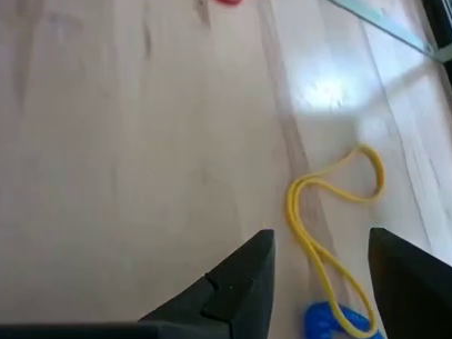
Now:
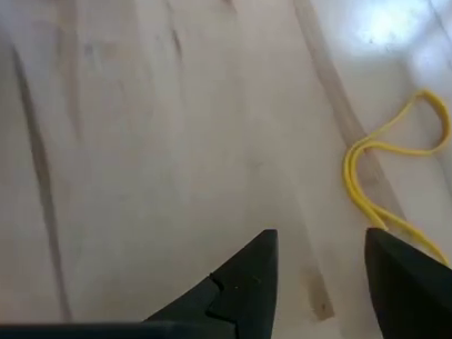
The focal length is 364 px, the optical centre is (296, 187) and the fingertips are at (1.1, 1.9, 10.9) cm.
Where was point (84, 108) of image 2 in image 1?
[34, 73]
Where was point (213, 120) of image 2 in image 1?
[170, 123]
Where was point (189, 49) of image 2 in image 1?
[159, 50]
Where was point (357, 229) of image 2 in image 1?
[292, 259]
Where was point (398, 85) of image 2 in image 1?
[344, 135]
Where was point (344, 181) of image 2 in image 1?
[286, 211]
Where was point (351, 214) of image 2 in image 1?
[289, 244]
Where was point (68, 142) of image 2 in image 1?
[5, 103]
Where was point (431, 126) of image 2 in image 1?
[367, 178]
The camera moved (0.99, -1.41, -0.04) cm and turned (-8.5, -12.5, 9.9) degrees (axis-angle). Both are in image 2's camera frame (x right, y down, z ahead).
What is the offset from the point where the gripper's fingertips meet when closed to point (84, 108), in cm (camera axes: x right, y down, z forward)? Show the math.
Match in image 1: (34, 73)
Lens distortion: small
Without the rotation = (34, 73) rotated by (8.5, 12.5, -9.9) degrees = (113, 67)
Disparity in y = 67 - 108 = -41 px
Pixels from centre = 67 - 187 = -120 px
Depth = (focal length · move down - pixels from centre · move ahead) / disparity = (364 · (-1.41) - (-120) · (-0.04)) / (-41) = (-513.24 - 4.8) / (-41) = -518.04 / (-41) = 12.6 cm
Right of the camera = (x - centre x) · depth / focal length = (84 - 296) · 12.6 / 364 = -7.3 cm
Down from the camera = (y - centre y) · depth / focal length = (108 - 187) · 12.6 / 364 = -2.7 cm
From the fingertips = (right, down, depth) - fingertips = (-7.3, -2.7, 12.6) - (1.1, 1.9, 10.9) = (-8.4, -4.6, 1.7) cm
If I closed now, would that point be between the fingertips? no
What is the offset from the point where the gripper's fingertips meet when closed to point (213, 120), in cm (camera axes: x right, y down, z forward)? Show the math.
Match in image 1: (170, 123)
Lens distortion: small
Without the rotation = (170, 123) rotated by (8.5, 12.5, -9.9) degrees = (238, 86)
Disparity in y = 86 - 120 = -34 px
Pixels from centre = 86 - 187 = -101 px
Depth = (focal length · move down - pixels from centre · move ahead) / disparity = (364 · (-1.41) - (-101) · (-0.04)) / (-34) = (-513.24 - 4.04) / (-34) = -517.28 / (-34) = 15.2 cm
Right of the camera = (x - centre x) · depth / focal length = (213 - 296) · 15.2 / 364 = -3.5 cm
Down from the camera = (y - centre y) · depth / focal length = (120 - 187) · 15.2 / 364 = -2.8 cm
From the fingertips = (right, down, depth) - fingertips = (-3.5, -2.8, 15.2) - (1.1, 1.9, 10.9) = (-4.6, -4.7, 4.3) cm
If I closed now, would that point be between the fingertips? no
